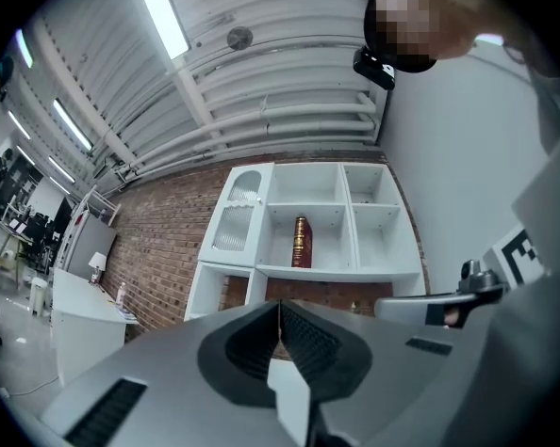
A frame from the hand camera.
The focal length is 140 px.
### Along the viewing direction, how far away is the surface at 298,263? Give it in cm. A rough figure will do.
Approximately 60 cm

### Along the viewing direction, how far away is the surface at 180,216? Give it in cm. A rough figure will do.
Approximately 125 cm

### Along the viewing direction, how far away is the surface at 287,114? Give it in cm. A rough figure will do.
Approximately 107 cm

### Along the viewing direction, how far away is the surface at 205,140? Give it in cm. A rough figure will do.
Approximately 144 cm

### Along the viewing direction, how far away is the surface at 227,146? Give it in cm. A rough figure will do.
Approximately 146 cm

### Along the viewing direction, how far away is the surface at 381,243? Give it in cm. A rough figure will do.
Approximately 74 cm

